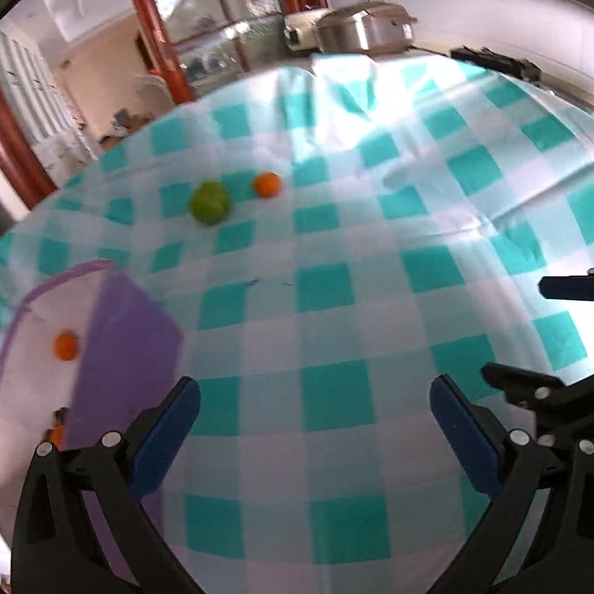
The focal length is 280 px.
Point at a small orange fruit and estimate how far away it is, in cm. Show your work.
Position in the image: (267, 184)
Endpoints: (252, 185), (282, 185)
Apparent size = 282 - 252 = 30 px
Real size ~ 4.4 cm
Depth = focal length * real size / apparent size = 280 * 4.4 / 30 = 41.1 cm
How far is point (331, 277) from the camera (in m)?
0.29
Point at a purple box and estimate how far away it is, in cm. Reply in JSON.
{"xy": [122, 347], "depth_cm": 18.7}
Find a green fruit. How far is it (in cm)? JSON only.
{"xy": [209, 201], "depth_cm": 36.2}
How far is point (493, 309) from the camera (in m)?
0.23
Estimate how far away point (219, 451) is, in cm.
20.5
